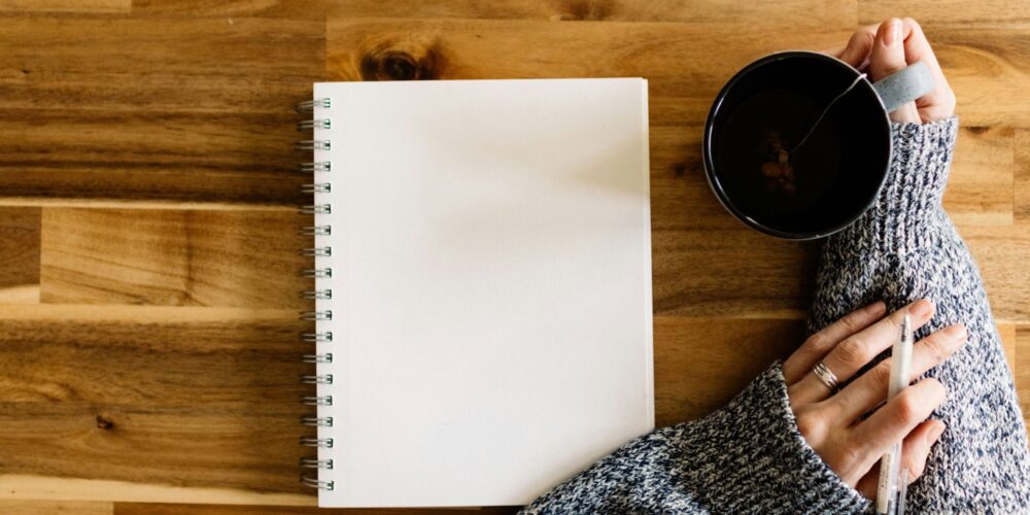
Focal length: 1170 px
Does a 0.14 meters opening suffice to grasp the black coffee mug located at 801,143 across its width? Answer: Yes.
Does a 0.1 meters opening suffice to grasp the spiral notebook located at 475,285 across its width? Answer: No.
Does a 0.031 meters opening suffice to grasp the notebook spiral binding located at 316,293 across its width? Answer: Yes.
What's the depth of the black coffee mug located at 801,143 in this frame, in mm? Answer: 542 millimeters.
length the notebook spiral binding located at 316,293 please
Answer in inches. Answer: 7.6 inches.
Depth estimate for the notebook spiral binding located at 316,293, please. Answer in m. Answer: 0.583 meters.
